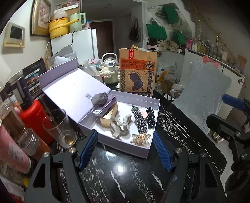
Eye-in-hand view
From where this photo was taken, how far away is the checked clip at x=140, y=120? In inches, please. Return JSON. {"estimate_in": 11.8}
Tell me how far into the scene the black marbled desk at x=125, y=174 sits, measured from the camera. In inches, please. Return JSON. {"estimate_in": 8.0}
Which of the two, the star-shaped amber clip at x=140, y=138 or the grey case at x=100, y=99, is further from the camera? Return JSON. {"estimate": "grey case"}
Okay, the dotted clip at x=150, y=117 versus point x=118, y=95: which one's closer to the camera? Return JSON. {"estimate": "dotted clip at x=150, y=117"}
